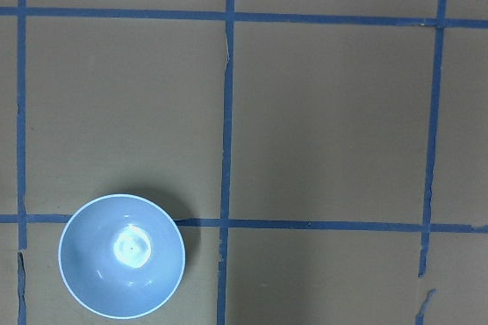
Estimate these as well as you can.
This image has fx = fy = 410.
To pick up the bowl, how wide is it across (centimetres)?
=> 14 centimeters
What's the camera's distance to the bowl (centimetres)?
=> 49 centimeters
